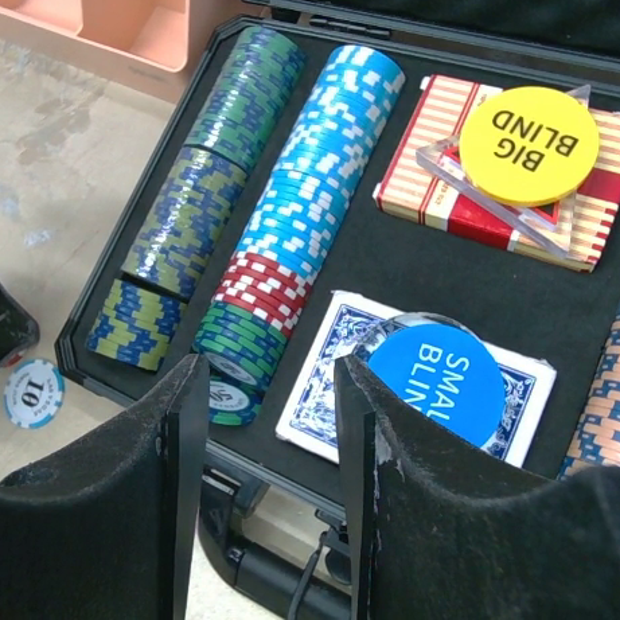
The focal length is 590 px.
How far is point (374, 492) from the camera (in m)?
0.088
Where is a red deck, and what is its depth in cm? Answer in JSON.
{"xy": [405, 174], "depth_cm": 24.8}
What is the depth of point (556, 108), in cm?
22.2
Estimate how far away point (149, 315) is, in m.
0.261
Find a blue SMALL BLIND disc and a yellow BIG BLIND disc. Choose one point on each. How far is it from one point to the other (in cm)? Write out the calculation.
Blue SMALL BLIND disc: at (436, 378), depth: about 20.9 cm
Yellow BIG BLIND disc: at (522, 144), depth: about 22.1 cm
Offset across the image: about 9.5 cm
Depth offset = 22.1 - 20.9 = 1.2 cm
Distance = sqrt(offset across the image^2 + depth offset^2) = sqrt(9.5^2 + 1.2^2) = 9.6 cm
